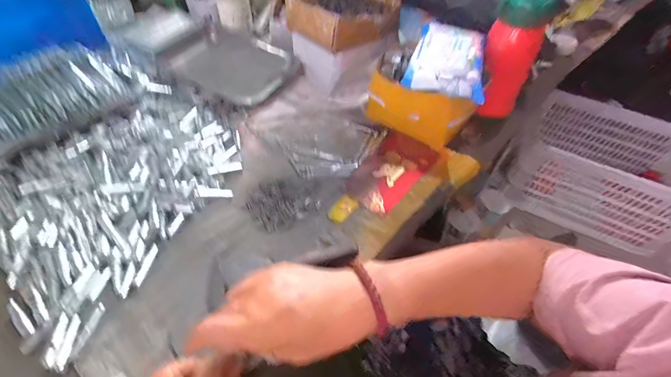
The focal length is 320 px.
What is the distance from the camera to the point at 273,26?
2.171 ft

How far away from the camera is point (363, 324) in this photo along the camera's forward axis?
26.0 cm

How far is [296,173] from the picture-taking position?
1.622 feet

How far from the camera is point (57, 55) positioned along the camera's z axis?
501mm

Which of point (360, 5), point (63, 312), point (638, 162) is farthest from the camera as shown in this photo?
point (638, 162)

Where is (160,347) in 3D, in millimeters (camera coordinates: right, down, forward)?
(-183, 166, 334)

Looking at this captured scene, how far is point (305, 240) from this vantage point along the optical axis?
41.6 cm

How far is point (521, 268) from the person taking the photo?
32.0 cm

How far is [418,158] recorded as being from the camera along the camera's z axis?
0.52 meters

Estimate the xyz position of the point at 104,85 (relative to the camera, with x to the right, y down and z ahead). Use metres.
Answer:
(-0.374, -0.167, 0.518)

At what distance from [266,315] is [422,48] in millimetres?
438

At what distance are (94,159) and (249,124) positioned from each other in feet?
0.76

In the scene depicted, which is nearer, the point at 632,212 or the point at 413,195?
the point at 413,195

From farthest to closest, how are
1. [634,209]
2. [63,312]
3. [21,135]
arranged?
[634,209] > [21,135] > [63,312]

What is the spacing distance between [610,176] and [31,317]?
1435 millimetres

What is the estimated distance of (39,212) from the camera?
0.41 metres

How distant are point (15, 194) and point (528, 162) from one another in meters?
1.36

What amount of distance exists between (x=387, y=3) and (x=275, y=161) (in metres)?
0.36

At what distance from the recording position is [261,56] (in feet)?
2.22

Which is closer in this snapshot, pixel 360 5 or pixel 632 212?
pixel 360 5

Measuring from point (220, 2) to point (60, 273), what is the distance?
58.3 centimetres

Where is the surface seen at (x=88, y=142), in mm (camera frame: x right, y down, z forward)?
(-351, -65, 454)

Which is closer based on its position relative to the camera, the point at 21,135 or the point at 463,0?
the point at 21,135
